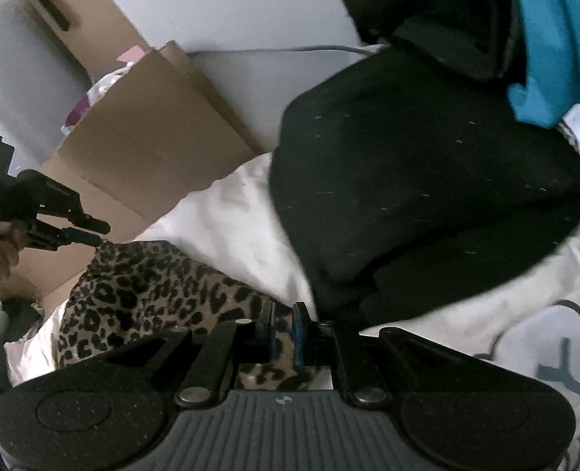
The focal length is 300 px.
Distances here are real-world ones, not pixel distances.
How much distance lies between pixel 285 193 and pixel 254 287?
8.9cm

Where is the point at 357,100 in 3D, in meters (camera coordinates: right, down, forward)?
(0.064, -0.127, 0.256)

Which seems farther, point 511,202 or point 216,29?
point 216,29

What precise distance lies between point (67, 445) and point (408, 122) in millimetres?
262

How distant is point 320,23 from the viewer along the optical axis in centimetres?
31.0

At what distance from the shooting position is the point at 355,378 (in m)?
0.062

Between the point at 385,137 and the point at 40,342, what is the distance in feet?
2.290

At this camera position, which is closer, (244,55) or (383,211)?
(383,211)

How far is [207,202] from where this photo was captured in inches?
15.21

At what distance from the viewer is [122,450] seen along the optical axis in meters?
0.034

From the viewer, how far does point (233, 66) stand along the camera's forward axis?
331 millimetres

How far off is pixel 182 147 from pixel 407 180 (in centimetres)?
31.2

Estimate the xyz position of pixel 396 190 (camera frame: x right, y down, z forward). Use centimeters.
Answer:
(6.9, -2.9, 18.5)

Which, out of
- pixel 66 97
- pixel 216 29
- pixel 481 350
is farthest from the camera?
pixel 66 97

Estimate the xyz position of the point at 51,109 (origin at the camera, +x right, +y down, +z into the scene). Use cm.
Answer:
(-48.6, -26.1, 42.2)

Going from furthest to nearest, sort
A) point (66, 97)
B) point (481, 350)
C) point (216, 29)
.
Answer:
point (66, 97), point (216, 29), point (481, 350)

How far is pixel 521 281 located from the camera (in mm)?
151

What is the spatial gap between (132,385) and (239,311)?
0.186 metres

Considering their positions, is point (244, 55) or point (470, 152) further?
point (244, 55)

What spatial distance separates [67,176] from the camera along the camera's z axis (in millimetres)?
403

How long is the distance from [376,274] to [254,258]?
136 mm

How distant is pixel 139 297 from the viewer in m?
0.328

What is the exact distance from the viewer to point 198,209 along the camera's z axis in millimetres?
387
